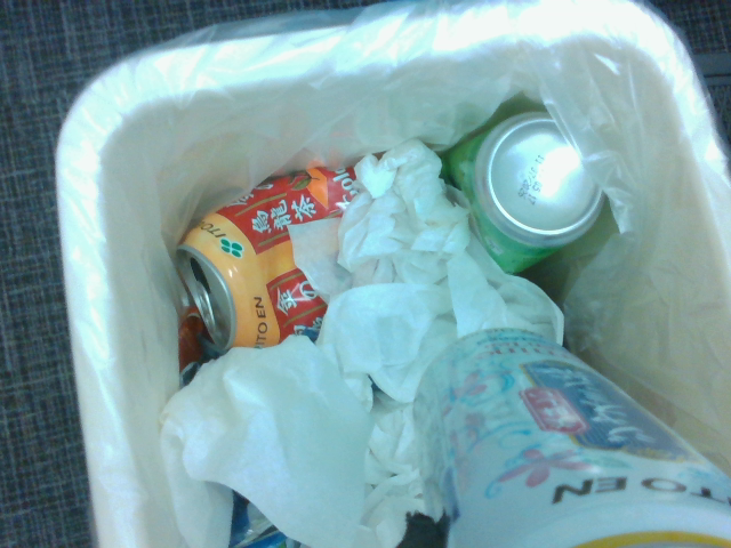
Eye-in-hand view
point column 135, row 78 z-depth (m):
0.257
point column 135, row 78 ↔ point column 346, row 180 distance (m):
0.134
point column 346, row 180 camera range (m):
0.367
